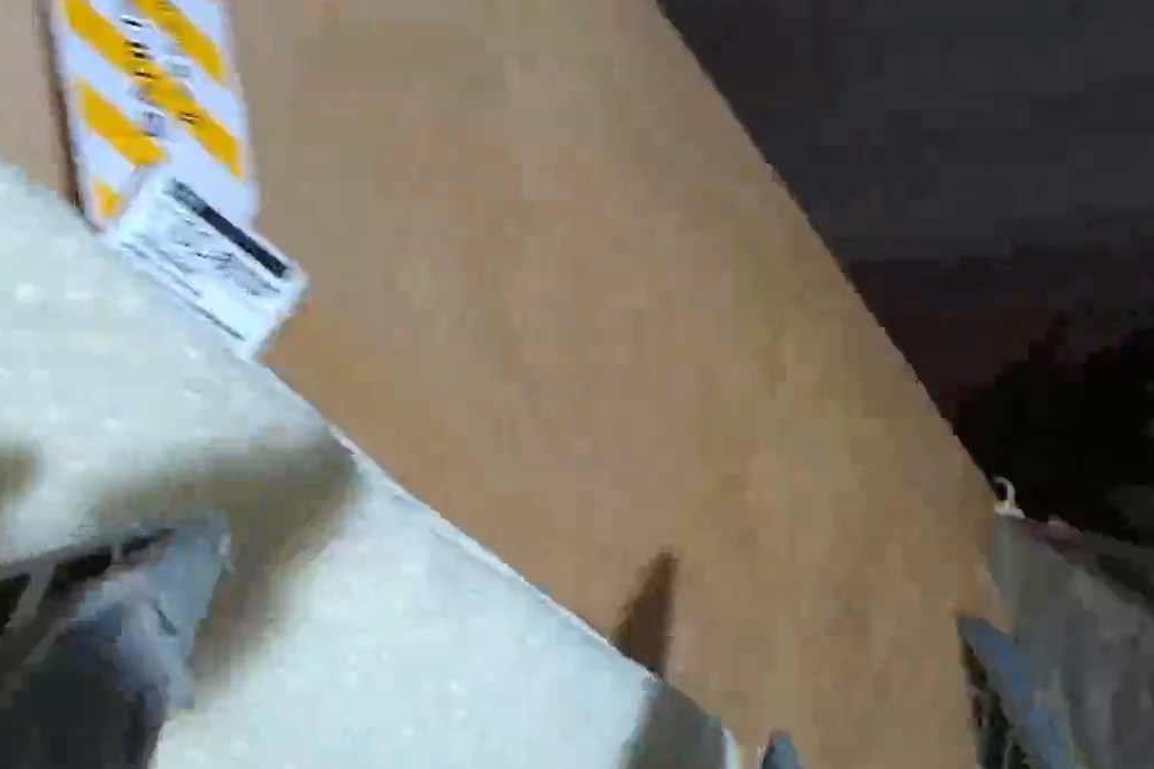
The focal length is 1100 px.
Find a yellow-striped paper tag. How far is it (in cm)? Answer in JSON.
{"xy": [149, 83], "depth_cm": 20.5}
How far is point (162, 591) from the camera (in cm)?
9.6
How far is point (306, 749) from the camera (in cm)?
21.7
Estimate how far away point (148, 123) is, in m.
0.203
